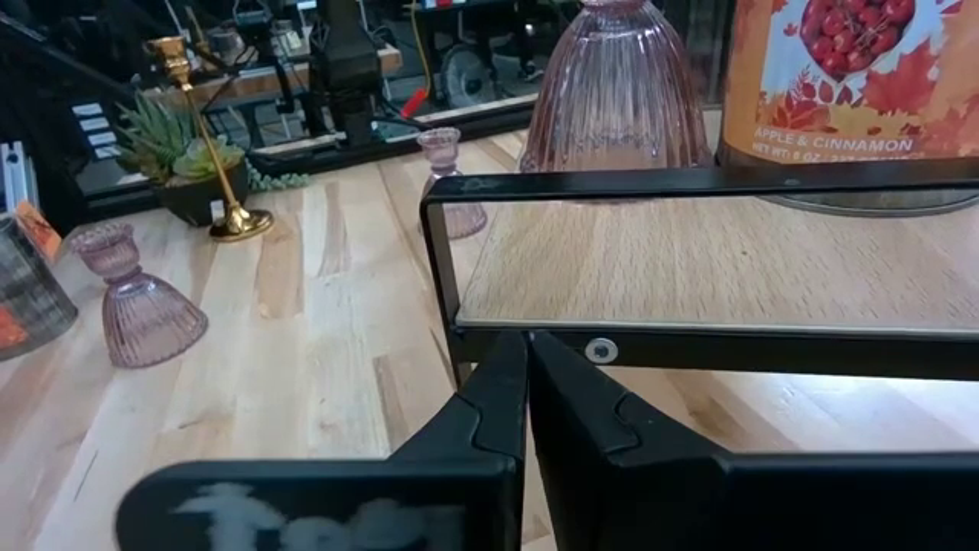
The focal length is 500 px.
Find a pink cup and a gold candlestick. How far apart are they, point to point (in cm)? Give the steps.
Pink cup: at (139, 299), depth ≈ 35.6 cm
Gold candlestick: at (216, 153), depth ≈ 53.6 cm
Offset across the image ≈ 15.5 cm
Depth offset = 53.6 - 35.6 = 18.0 cm
Distance = √(offset across the image² + depth offset²) = √(15.5² + 18.0²) = 23.8 cm
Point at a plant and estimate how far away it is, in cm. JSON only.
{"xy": [176, 146], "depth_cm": 54.9}
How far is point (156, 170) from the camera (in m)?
0.550
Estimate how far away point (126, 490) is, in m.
0.265
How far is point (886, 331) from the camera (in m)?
0.098
